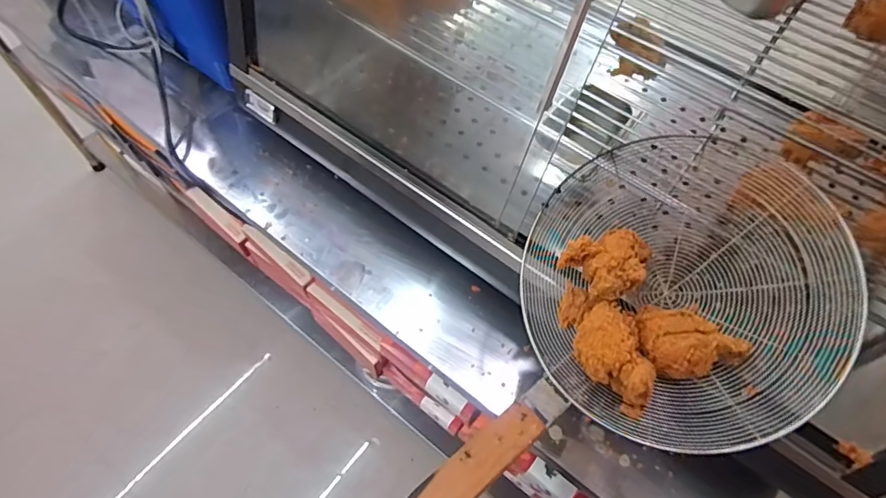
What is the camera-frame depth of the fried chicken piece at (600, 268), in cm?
50.8
